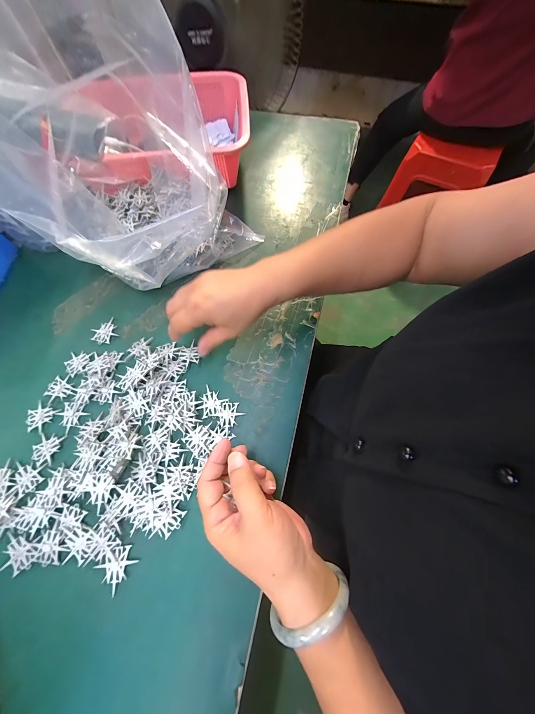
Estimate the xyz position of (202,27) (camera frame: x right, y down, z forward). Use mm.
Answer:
(-121, -617, 471)

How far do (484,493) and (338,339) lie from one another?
3.434 feet

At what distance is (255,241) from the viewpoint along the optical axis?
39.9 centimetres

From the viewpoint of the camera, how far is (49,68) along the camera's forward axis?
15.90 inches

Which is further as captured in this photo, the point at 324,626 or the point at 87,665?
the point at 87,665

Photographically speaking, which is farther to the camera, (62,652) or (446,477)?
(62,652)

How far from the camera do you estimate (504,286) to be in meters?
0.176

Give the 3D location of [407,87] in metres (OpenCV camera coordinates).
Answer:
(0.839, -1.610, 1.505)

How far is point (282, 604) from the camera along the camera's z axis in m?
0.181

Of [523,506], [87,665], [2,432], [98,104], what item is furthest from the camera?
[98,104]

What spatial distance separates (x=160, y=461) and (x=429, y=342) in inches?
11.31

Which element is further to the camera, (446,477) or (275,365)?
(275,365)

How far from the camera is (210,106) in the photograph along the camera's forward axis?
1.494 ft

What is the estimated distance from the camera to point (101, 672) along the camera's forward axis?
0.222 m

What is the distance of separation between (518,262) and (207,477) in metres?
0.283

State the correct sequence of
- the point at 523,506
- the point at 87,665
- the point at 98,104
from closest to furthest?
1. the point at 523,506
2. the point at 87,665
3. the point at 98,104

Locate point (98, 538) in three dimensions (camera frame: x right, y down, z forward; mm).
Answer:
(-169, 183, 253)

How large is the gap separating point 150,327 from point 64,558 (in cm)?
26.4

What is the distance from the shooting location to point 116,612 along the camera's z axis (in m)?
0.236

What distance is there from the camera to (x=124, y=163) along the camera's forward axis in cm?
36.0

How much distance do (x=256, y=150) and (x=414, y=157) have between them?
783 mm

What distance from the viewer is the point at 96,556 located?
9.79 inches

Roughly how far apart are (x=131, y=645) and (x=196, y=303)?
0.321 m
